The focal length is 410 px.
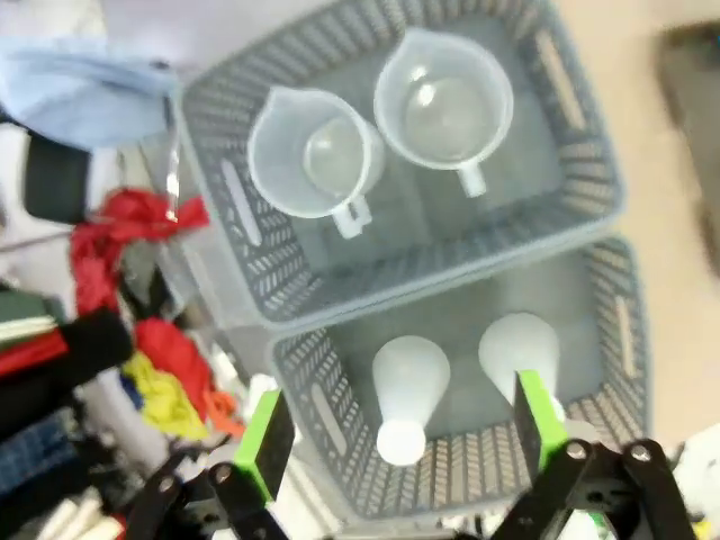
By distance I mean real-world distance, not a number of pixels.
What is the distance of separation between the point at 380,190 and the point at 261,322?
0.176 meters

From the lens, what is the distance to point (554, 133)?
1.136 feet

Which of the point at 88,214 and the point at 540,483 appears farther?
the point at 88,214

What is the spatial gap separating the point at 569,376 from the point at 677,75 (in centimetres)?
35.8

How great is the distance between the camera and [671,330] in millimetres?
377

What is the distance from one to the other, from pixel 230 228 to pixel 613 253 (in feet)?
1.026

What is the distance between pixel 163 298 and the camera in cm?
138.9

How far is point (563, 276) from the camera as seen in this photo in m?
0.385

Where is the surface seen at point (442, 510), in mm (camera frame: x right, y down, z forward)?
(76, 223, 342)

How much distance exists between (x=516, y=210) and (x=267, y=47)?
0.894ft

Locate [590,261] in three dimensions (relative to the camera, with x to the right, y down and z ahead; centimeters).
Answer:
(22.4, -1.5, 36.0)

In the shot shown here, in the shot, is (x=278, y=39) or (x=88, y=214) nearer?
(x=278, y=39)

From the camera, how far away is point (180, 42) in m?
1.313

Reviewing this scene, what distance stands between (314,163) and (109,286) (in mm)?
1277

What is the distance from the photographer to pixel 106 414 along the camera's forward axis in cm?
186.5

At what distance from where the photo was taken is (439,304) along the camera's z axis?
16.51 inches

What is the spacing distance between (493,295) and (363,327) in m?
0.142

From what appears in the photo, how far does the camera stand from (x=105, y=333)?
3.836 ft

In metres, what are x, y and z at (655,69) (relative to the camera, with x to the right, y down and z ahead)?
(0.308, -0.219, 0.311)

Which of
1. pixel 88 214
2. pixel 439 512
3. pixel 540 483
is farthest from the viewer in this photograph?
pixel 88 214

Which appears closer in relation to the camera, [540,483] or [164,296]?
[540,483]

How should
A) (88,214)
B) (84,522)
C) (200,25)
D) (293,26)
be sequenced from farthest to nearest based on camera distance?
(200,25), (88,214), (84,522), (293,26)

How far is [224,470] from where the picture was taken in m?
0.095
